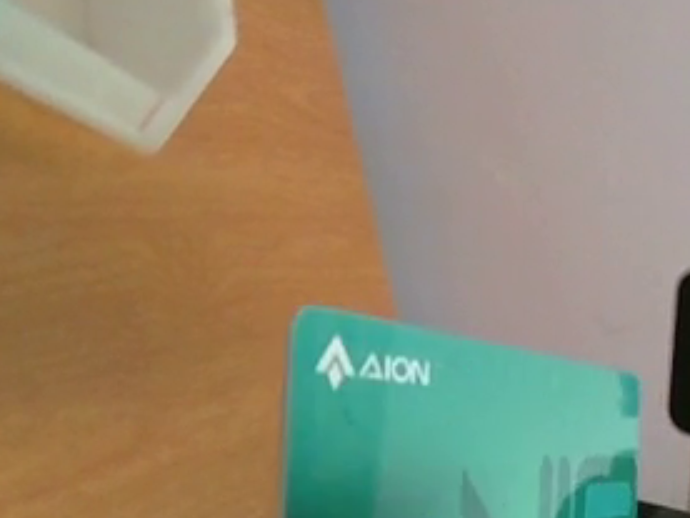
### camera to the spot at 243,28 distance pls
About 0.659 m from the camera.

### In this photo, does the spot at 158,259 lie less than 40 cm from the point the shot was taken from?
No.

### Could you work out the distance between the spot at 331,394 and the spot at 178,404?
0.422 m

